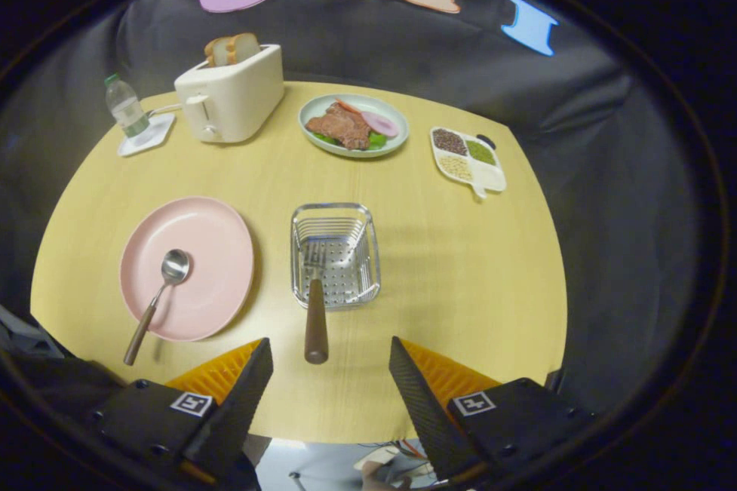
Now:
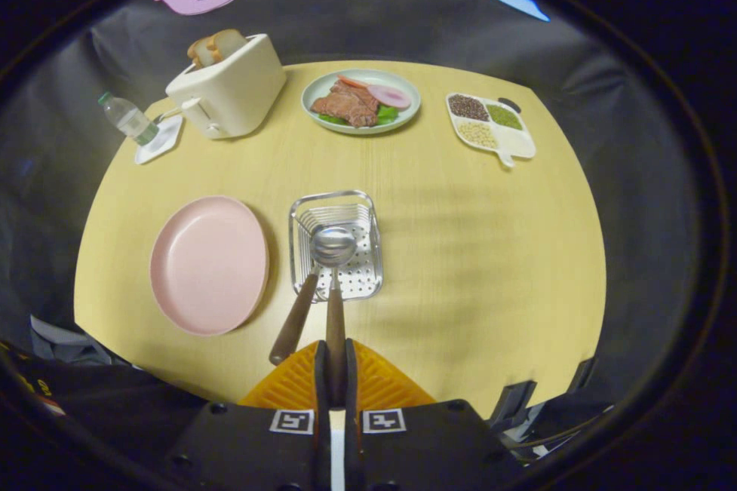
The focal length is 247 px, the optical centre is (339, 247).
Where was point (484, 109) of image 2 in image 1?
[463, 144]
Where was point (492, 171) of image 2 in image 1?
[465, 202]
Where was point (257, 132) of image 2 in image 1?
[250, 141]
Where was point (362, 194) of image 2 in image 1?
[362, 209]
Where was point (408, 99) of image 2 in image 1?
[396, 129]
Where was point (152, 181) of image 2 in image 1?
[134, 175]
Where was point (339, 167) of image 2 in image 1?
[327, 186]
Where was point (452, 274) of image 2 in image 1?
[427, 292]
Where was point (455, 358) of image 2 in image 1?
hidden
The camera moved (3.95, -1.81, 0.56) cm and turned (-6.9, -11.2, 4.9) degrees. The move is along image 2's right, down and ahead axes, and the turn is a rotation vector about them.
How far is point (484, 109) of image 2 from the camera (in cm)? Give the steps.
In image 1: (463, 144)
Lens distortion: too large to triangulate
Depth ≈ 31.2 cm
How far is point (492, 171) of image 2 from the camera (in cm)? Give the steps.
In image 1: (465, 202)
Lens distortion: too large to triangulate
Depth ≈ 30.3 cm
